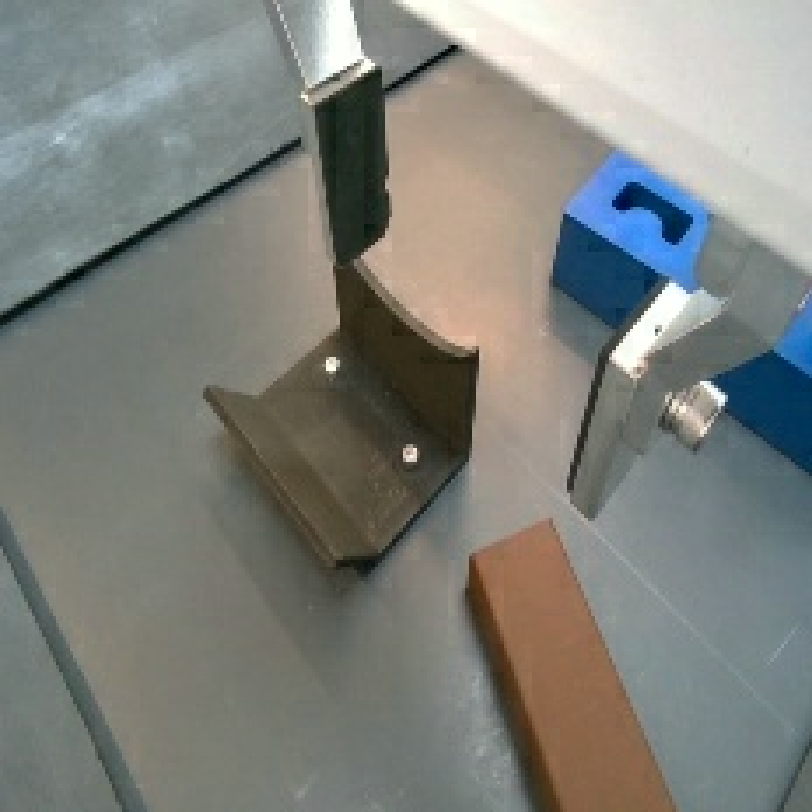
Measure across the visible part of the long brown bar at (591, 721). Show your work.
Physical span ≈ 4.8 cm
Edges: (527, 749), (627, 706)
Span in pixels = √((627 − 527)² + (749 − 706)²) = 109 px
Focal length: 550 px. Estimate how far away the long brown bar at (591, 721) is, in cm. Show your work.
Depth = focal length × physical span / span in pixels = 550 × 4.8 / 109 = 24.2 cm
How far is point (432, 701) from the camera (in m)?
0.277
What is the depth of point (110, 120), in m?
0.415
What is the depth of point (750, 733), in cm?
27.3
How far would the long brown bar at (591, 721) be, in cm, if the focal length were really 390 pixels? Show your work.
Depth = focal length × physical span / span in pixels = 390 × 4.8 / 109 = 17.2 cm
